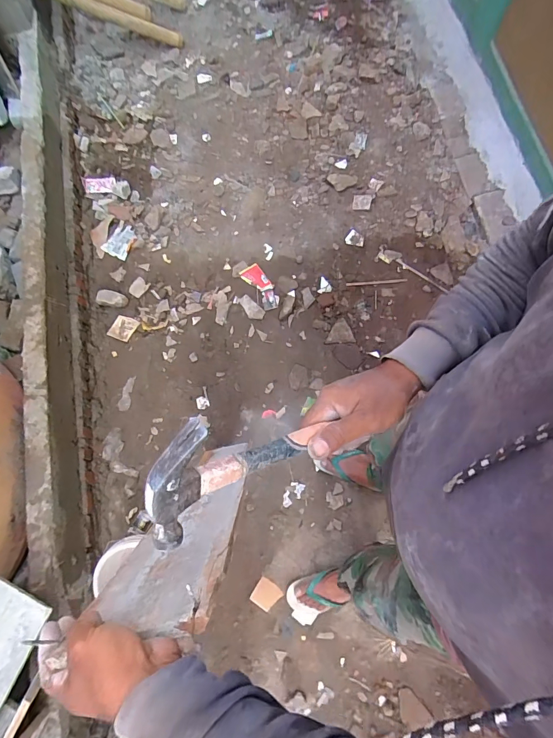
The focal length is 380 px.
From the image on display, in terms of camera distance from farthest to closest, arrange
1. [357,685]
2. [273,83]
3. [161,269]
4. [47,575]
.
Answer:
[273,83]
[161,269]
[357,685]
[47,575]

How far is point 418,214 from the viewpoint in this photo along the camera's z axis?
1.675 m

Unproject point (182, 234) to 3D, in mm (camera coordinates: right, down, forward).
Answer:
(-403, -578, 1645)

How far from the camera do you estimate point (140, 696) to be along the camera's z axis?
305mm

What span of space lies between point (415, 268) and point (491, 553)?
1.563 meters

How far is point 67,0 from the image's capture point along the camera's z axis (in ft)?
5.425

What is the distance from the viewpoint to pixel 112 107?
1.815 m

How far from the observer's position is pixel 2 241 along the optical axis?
4.834 feet

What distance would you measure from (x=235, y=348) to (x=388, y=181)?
40.95 inches

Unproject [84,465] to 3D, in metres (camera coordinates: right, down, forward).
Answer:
(-0.661, 0.332, 1.317)

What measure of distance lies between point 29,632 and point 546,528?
112.8 cm

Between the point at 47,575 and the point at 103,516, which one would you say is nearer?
the point at 47,575

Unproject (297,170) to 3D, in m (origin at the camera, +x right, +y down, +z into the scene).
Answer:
(0.096, -0.910, 1.758)

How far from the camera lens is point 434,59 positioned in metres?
1.934

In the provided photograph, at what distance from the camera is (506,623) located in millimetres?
224

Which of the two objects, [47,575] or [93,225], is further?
[93,225]

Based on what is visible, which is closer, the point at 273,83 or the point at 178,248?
the point at 178,248

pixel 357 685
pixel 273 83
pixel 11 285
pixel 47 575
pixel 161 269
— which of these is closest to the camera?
pixel 47 575

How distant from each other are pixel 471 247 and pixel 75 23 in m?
2.159

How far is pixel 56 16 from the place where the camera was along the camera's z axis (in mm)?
1736

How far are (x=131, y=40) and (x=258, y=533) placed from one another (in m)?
2.299

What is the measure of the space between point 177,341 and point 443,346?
50.23 inches

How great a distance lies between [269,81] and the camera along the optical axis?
1.856 metres
